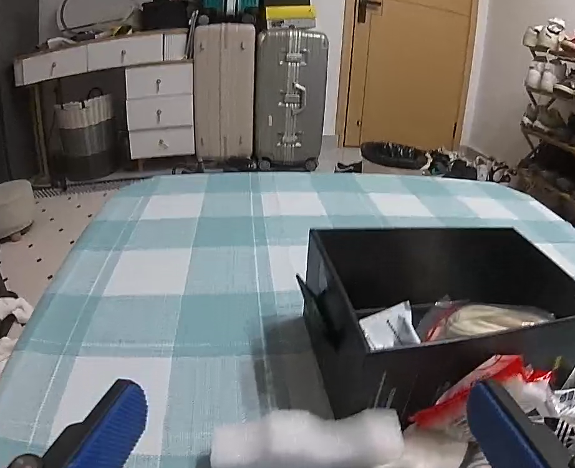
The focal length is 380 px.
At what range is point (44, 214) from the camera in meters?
1.50

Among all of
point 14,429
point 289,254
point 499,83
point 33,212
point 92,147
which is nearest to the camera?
point 14,429

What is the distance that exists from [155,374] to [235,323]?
2.89 inches

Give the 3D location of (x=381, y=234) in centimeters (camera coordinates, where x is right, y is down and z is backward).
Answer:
(6.6, 0.0, -26.4)

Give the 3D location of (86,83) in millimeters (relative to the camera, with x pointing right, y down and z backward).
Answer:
(-1187, -911, -1927)

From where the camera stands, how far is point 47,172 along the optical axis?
1893 mm

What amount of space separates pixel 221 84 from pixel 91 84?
0.87 m

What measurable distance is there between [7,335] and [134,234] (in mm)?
753

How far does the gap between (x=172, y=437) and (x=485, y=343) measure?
0.575 ft

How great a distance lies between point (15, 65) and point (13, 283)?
124.1 centimetres

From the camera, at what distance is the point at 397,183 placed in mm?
587

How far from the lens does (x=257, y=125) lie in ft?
6.17

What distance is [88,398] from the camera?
20.1cm

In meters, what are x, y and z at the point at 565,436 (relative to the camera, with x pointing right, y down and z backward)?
(0.140, 0.099, -0.135)

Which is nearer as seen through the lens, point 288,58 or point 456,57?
point 288,58

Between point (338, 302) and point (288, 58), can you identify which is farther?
point (288, 58)

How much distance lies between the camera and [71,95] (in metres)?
1.93

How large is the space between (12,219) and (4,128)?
0.74m

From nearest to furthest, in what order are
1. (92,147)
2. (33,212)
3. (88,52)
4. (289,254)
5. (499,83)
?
1. (289,254)
2. (33,212)
3. (88,52)
4. (92,147)
5. (499,83)

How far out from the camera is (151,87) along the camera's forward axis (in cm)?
171.8

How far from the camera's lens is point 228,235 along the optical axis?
402 mm

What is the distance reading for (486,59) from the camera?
2189 millimetres
